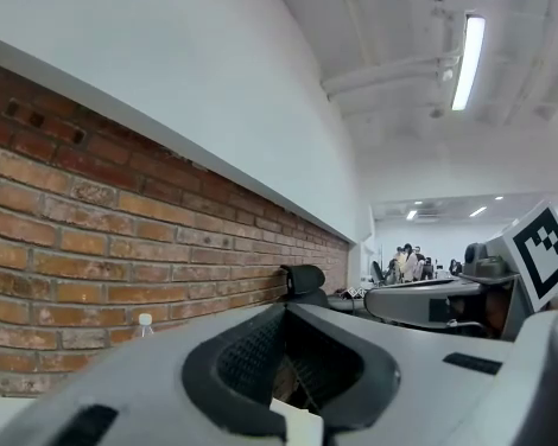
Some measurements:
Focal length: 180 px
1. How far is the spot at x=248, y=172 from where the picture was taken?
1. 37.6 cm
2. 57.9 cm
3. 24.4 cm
2
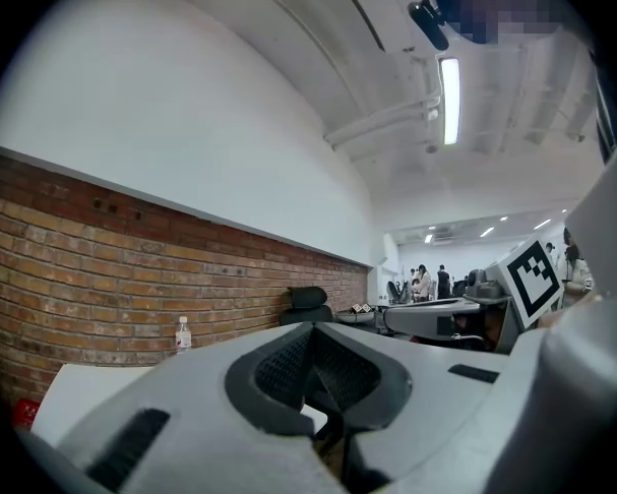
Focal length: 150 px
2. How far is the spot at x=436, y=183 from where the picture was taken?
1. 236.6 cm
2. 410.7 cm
1
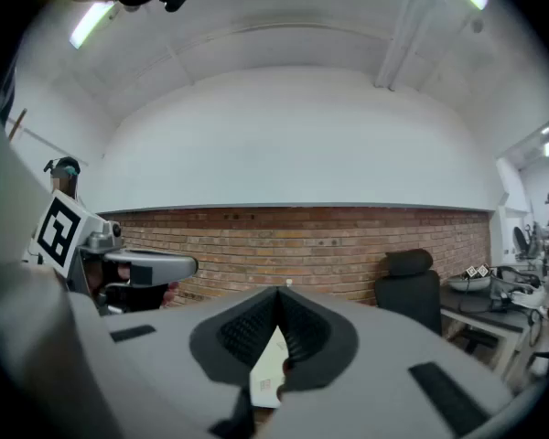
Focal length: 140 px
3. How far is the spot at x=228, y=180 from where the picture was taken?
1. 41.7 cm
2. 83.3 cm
2
